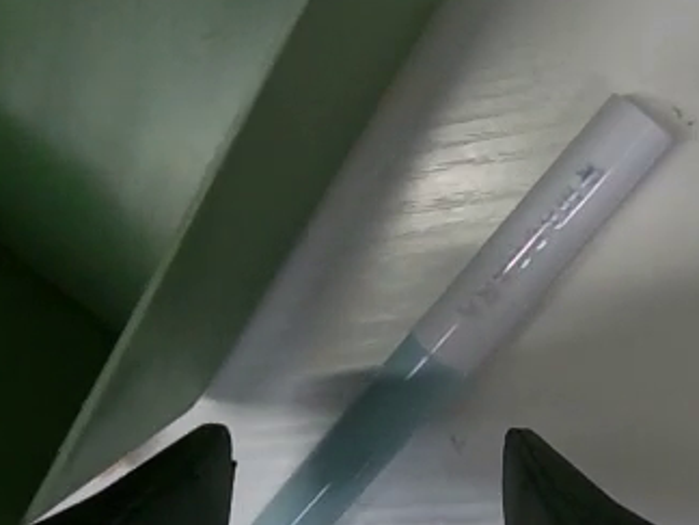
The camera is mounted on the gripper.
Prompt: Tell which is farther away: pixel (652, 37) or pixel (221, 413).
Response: pixel (221, 413)

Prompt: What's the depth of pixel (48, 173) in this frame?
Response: 18.1 cm

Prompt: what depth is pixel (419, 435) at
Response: 16.5 cm

